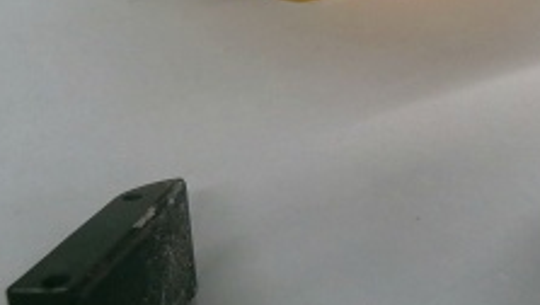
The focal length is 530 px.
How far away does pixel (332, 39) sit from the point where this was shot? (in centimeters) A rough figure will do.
About 13 cm from the camera.

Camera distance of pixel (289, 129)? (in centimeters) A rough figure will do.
Maybe 12 cm.

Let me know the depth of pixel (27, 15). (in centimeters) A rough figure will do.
Pixel (27, 15) sits about 15 cm away.

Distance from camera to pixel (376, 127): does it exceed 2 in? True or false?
true

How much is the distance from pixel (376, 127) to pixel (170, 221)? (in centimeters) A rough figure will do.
It's about 5 cm.

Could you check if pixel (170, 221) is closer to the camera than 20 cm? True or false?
true

